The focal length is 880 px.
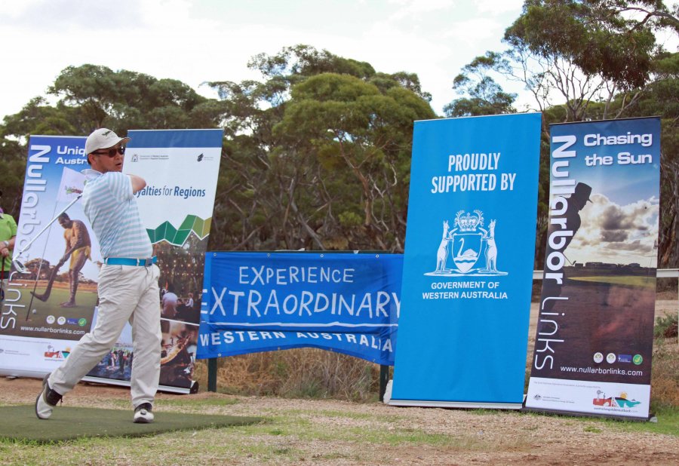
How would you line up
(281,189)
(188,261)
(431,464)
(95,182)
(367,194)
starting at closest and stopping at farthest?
(431,464) → (95,182) → (188,261) → (367,194) → (281,189)

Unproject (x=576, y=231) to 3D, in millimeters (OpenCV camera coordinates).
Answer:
(2159, -17, 8016)

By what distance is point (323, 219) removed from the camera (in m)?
46.3

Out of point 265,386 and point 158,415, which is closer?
point 158,415

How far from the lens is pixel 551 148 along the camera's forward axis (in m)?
8.34

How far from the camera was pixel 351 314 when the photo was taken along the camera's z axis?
902 cm

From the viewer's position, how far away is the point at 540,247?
147 ft

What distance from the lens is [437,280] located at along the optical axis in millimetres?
8461

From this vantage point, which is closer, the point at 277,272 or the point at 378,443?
the point at 378,443

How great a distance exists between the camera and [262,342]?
9.23 metres

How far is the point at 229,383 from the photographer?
9875 mm

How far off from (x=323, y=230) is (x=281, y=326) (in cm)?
3667

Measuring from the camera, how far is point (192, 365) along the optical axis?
903 cm

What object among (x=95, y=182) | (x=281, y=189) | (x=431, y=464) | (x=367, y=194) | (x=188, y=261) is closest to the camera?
(x=431, y=464)

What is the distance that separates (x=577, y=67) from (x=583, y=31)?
8.56 ft

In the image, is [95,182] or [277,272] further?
[277,272]

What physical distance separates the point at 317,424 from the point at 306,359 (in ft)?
9.43

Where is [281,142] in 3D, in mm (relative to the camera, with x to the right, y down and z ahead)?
(-2674, -4177, 40812)

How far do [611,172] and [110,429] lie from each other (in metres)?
4.90

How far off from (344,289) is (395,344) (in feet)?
2.56

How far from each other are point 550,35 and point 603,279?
16.8 m

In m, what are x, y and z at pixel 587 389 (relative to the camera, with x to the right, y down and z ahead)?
(2.17, 1.37, 7.73)

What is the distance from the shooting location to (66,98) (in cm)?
4325
